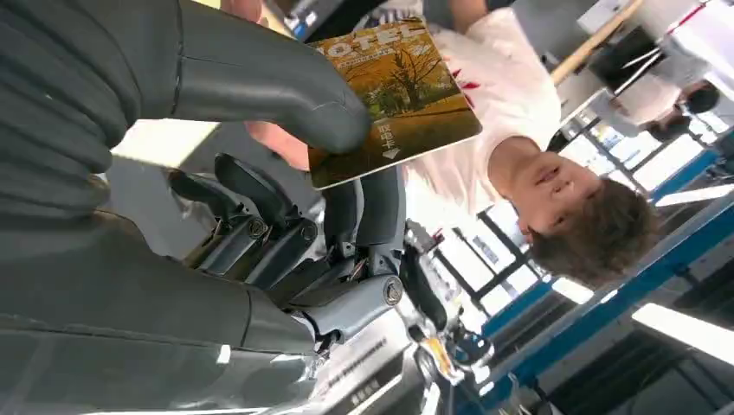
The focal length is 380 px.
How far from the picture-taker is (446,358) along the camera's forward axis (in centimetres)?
191.9

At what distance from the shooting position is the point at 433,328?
1814mm

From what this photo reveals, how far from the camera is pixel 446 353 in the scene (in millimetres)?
1923
